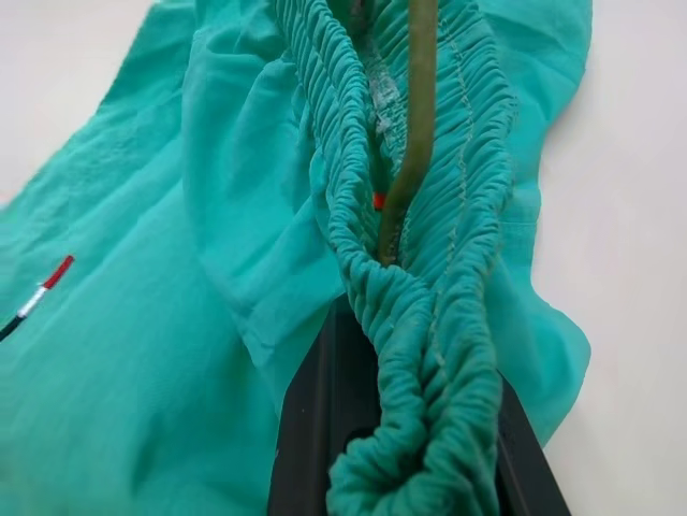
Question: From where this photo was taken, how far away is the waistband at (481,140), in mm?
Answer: 84 millimetres

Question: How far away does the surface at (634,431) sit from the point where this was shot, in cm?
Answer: 15.8 centimetres

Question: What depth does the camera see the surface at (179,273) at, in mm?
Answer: 129 millimetres

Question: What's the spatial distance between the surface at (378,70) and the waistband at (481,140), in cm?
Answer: 4.4 centimetres

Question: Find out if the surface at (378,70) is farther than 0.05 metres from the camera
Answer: yes

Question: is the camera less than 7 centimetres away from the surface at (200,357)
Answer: no

